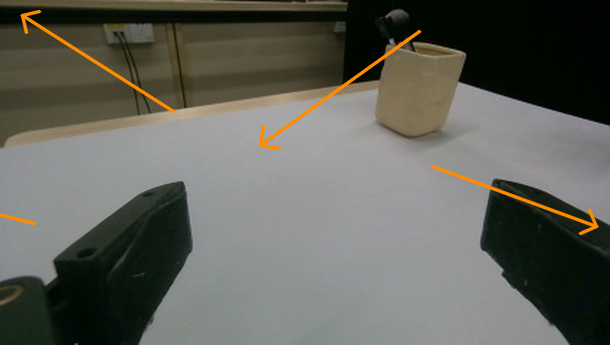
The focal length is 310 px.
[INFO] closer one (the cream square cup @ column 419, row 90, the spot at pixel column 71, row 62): The cream square cup @ column 419, row 90.
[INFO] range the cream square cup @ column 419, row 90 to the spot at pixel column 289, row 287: 29.2 cm.
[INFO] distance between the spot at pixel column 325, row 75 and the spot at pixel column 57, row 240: 180.3 cm.
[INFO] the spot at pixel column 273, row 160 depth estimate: 35.2 cm.
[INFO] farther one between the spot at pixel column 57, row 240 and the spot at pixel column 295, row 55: The spot at pixel column 295, row 55.
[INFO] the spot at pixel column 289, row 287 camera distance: 21.0 cm.
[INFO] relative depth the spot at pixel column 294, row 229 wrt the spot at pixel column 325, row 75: -162.7 cm.
